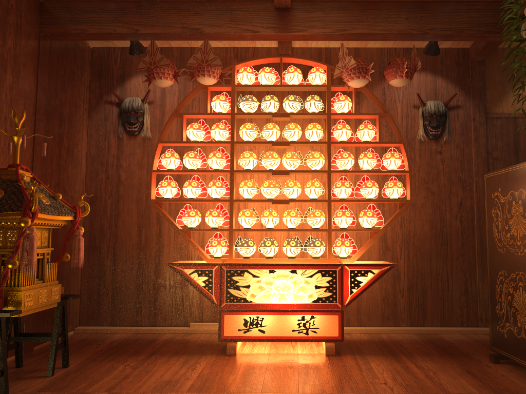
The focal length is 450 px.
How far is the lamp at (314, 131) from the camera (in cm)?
347.8
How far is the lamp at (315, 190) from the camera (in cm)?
343.9
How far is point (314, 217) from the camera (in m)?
3.348
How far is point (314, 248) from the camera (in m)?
3.331
